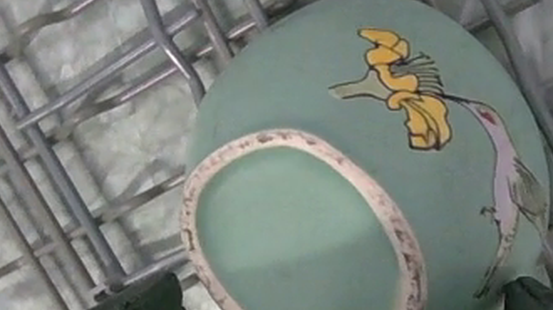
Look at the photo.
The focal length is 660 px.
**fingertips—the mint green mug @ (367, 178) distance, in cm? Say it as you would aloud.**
Five centimetres

